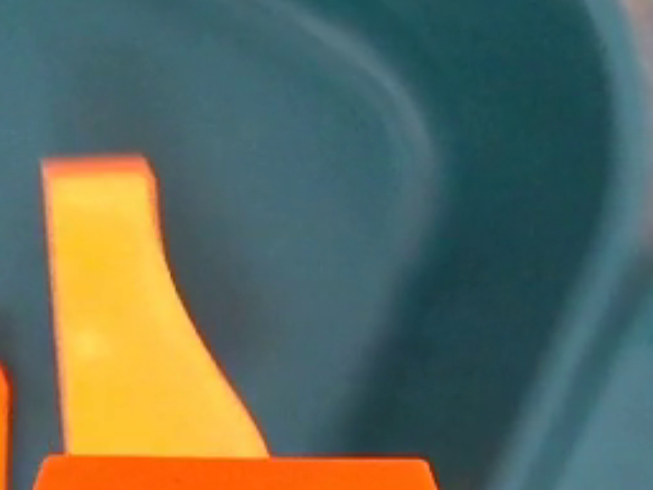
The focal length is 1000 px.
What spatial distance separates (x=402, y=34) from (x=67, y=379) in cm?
9.5

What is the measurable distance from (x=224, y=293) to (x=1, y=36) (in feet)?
0.230

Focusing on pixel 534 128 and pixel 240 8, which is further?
pixel 240 8

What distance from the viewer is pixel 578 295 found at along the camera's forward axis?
170 mm

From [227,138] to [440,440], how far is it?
0.257 feet

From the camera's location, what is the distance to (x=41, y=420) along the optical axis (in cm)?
20.5

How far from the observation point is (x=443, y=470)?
0.184m

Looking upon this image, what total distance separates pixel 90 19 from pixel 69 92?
0.016 m

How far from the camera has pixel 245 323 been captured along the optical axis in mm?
217

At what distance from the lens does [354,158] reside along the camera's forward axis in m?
0.224

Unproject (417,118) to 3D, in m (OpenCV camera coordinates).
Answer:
(0.019, -0.027, 0.223)

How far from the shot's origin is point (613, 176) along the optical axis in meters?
0.171

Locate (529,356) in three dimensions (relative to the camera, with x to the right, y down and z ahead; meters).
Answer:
(0.035, 0.020, 0.176)

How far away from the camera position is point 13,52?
0.207 m

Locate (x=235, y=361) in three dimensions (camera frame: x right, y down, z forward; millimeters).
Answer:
(-20, 26, 216)

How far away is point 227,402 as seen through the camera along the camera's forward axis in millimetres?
184

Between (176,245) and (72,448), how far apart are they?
5.5cm

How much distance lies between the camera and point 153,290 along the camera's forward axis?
0.181m

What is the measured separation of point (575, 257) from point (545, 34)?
3.8cm

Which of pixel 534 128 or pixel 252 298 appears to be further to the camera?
pixel 252 298
